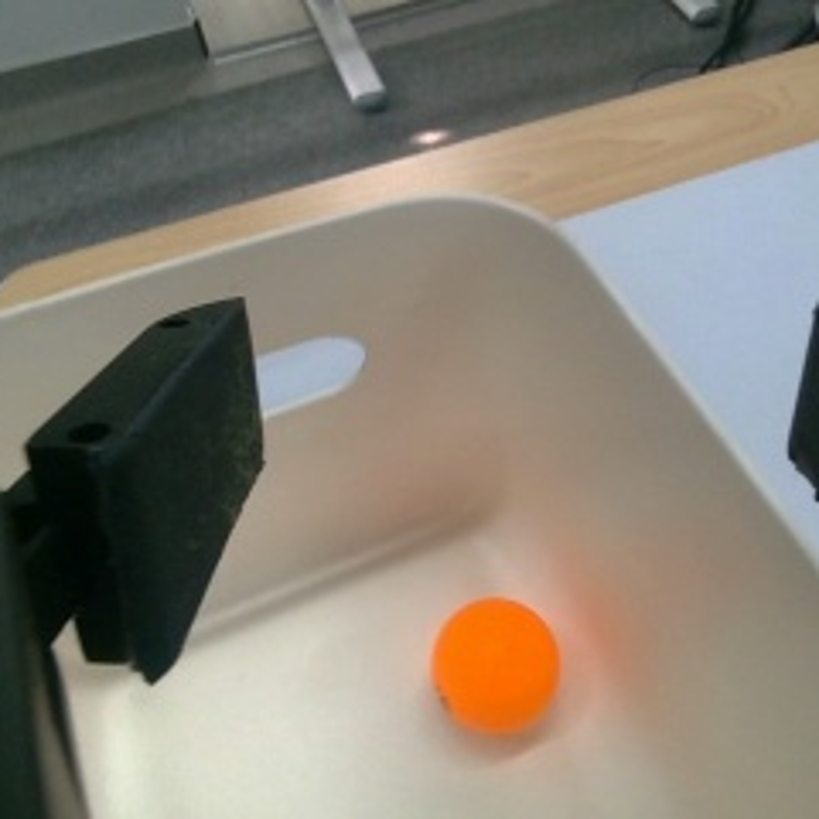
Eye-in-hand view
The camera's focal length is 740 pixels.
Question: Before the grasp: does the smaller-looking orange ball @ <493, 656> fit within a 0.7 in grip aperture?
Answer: nope

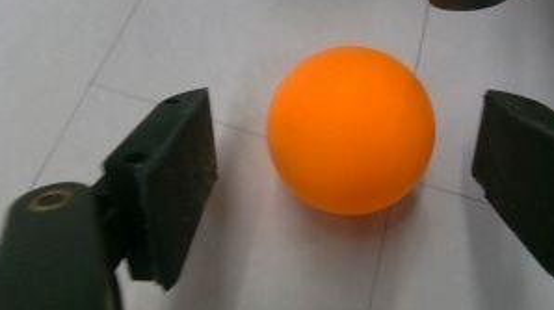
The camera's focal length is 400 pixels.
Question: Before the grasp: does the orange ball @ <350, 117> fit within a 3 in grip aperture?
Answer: yep

